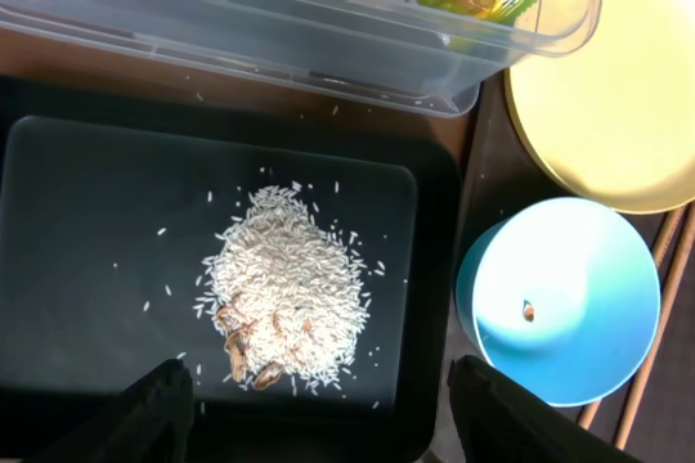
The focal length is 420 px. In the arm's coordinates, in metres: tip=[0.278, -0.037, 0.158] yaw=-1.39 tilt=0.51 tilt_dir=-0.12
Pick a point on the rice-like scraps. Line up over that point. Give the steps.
Rice-like scraps: pixel (287, 291)
Spot straight below the gripper: (271, 295)
Offset right in the picture: about 0.010 m
Offset up in the picture: about 0.002 m
Picture right, in the arm's axes = (cos(yaw), sin(yaw)) = (cos(-1.39), sin(-1.39)) = (0.180, -0.984)
Picture up, in the arm's axes = (-sin(yaw), cos(yaw)) = (0.984, 0.180)
Move = offset right * picture right + offset up * picture up = 0.010 * (0.180, -0.984) + 0.002 * (0.984, 0.180) = (0.004, -0.009) m
New position = tip + move = (0.278, -0.037) + (0.004, -0.009) = (0.282, -0.046) m
Length of the move = sqrt(0.004^2 + (-0.009)^2) = 0.010 m
Already lined up (within 0.02 m)? 0.010 < 0.02, so yes
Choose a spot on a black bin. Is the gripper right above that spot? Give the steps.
Black bin: pixel (70, 233)
Spot straight below the gripper: (271, 295)
Offset right in the picture: about -0.118 m
Offset up in the picture: about 0.035 m
Picture right, in the arm's axes = (cos(yaw), sin(yaw)) = (cos(-1.39), sin(-1.39)) = (0.180, -0.984)
Picture up, in the arm's axes = (-sin(yaw), cos(yaw)) = (0.984, 0.180)
Move = offset right * picture right + offset up * picture up = -0.118 * (0.180, -0.984) + 0.035 * (0.984, 0.180) = (0.013, 0.122) m
New position = tip + move = (0.278, -0.037) + (0.013, 0.122) = (0.291, 0.085) m
Length of the move = sqrt(0.013^2 + 0.122^2) = 0.123 m
Lined up (within 0.02 m)? 0.123 >= 0.02, so no
